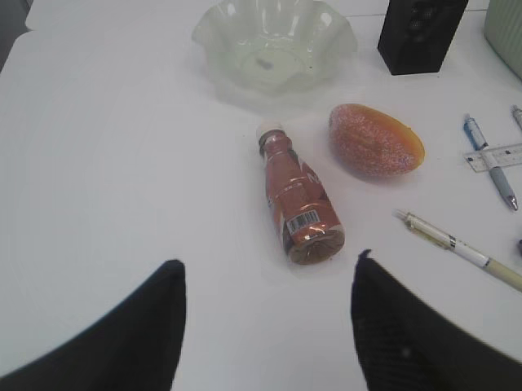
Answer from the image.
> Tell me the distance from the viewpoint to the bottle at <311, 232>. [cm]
roughly 34.6 cm
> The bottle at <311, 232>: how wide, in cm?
roughly 5.3 cm
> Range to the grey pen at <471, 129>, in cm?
roughly 49.7 cm
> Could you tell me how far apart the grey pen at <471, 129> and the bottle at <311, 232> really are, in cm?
roughly 28.4 cm
